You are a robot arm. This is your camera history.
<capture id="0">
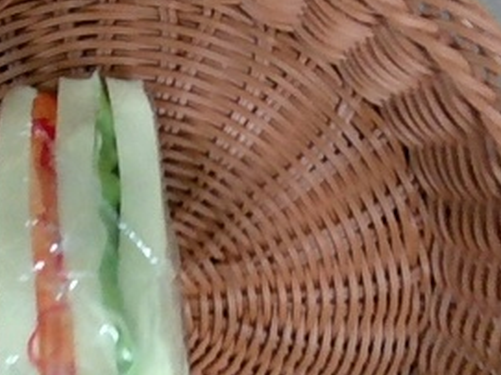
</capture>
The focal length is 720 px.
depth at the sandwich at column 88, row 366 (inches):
7
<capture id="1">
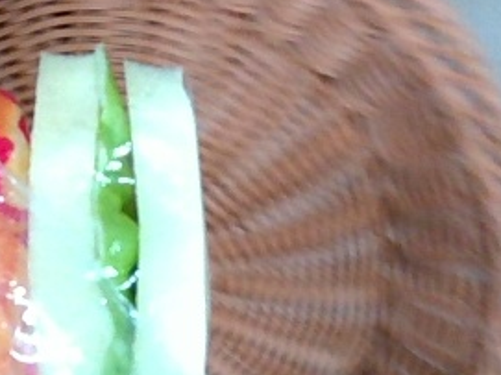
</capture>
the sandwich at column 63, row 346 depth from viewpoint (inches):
4
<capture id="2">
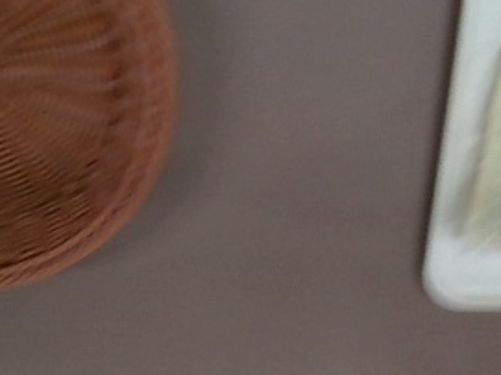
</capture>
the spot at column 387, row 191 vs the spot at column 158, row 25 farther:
spot at column 387, row 191
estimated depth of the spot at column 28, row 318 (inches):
22
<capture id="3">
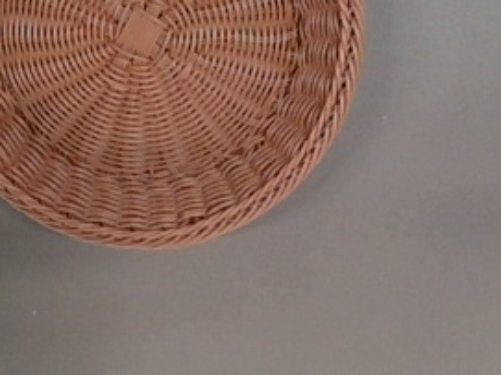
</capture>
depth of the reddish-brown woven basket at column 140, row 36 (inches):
20
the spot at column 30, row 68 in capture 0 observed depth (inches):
9
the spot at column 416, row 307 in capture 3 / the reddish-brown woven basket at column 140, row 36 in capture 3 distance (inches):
12
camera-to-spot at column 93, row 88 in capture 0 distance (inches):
8
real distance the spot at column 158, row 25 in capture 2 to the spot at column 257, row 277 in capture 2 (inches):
9
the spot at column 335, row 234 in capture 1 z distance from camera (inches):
11
